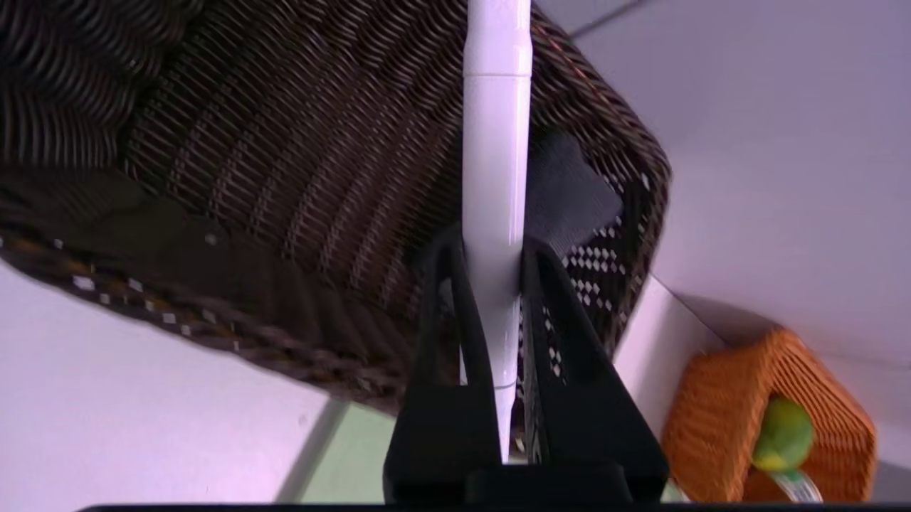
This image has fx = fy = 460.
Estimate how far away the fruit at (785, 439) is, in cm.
47.3
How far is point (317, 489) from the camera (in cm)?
27.3
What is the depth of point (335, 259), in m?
0.272
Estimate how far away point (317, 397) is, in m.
0.276
